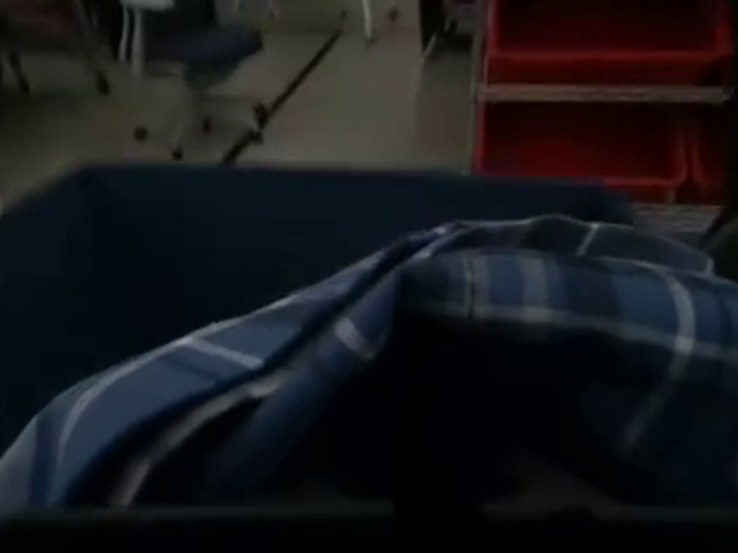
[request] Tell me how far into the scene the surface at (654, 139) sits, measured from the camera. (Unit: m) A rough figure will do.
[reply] 1.99 m
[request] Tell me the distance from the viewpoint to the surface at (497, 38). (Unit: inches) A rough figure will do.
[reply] 76 in
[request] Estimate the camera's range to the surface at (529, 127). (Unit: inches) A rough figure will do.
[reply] 82 in
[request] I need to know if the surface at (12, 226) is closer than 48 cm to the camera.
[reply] yes
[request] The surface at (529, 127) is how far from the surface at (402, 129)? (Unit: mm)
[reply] 1099 mm
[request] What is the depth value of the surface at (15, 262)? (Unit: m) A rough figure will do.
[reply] 0.27 m
